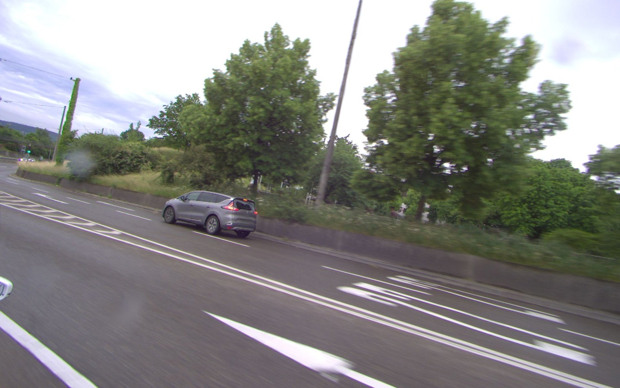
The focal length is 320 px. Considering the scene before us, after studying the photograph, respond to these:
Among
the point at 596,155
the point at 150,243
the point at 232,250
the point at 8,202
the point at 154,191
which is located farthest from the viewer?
the point at 154,191

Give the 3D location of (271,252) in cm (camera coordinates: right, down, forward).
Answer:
(-131, 154, 1032)

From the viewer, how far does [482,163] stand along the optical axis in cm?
1236

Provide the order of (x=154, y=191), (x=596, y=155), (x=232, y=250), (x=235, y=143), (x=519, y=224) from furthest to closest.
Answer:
(x=519, y=224) → (x=154, y=191) → (x=235, y=143) → (x=596, y=155) → (x=232, y=250)

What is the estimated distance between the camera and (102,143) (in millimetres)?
26949

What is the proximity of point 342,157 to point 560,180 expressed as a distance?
5988 cm

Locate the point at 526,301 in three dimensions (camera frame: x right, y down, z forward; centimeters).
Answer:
(618, 271, 913)

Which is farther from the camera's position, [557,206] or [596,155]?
[557,206]

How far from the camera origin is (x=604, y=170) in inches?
391

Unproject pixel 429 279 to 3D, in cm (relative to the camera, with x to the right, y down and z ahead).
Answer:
(395, 246, 1065)

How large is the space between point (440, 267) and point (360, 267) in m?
2.96

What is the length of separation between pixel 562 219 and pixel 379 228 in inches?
2272

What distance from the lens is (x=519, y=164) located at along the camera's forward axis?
1091cm

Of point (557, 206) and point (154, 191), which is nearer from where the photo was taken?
point (154, 191)

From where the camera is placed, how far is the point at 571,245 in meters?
11.2

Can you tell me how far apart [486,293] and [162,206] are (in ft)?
61.2

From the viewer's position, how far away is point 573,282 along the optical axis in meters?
9.20

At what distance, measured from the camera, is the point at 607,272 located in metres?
9.11

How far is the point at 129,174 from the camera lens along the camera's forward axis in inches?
1144

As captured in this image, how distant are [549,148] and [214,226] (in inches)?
522

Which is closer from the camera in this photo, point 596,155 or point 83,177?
point 596,155

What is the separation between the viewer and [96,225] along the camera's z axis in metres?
9.60

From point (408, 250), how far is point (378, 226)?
1.92 metres
